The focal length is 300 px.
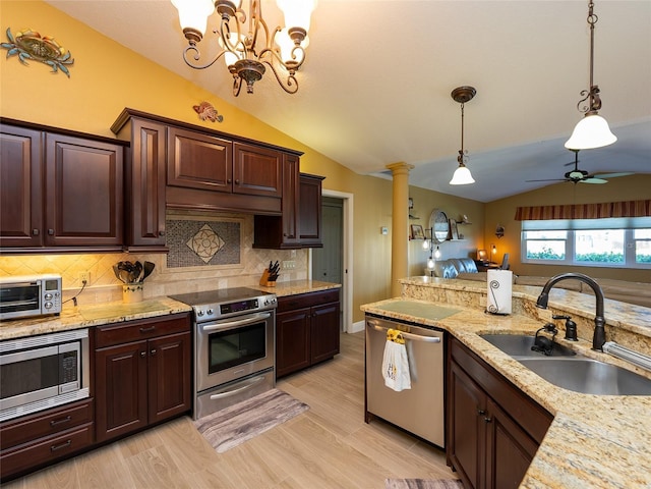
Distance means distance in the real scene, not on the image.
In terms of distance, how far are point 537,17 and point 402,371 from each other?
2439mm

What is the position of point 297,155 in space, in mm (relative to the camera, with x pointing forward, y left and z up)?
(3361, 311, 990)

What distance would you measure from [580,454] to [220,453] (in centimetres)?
208

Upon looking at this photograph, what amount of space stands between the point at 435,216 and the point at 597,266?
13.1 feet

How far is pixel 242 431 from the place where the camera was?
2297 millimetres

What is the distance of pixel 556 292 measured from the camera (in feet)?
6.98

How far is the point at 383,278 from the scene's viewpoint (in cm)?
527

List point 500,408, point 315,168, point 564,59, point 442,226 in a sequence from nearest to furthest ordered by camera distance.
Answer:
point 500,408 < point 564,59 < point 315,168 < point 442,226

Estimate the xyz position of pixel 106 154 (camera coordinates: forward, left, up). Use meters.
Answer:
(2.27, 1.64, 0.68)

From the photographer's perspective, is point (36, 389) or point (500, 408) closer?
point (500, 408)

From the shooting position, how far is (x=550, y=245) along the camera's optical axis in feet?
25.6

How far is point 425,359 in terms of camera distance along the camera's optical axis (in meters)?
2.00

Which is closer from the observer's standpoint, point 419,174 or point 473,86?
point 473,86

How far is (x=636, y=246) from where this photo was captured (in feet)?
21.5

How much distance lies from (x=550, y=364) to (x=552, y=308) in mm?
512

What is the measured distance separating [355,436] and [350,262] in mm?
2622

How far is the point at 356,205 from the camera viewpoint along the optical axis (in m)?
4.74

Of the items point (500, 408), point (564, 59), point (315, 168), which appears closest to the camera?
point (500, 408)

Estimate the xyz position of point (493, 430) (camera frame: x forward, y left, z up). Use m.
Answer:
(1.39, -0.78, -0.86)

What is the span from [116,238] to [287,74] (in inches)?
78.4

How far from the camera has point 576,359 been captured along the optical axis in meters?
1.43

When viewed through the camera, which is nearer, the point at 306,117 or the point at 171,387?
the point at 171,387

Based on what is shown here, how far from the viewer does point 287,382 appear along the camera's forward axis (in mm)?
3092
